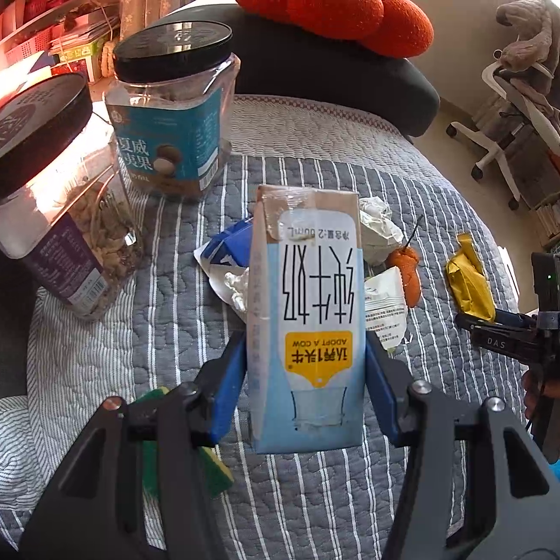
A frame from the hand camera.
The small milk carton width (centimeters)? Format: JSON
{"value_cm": 4.7}

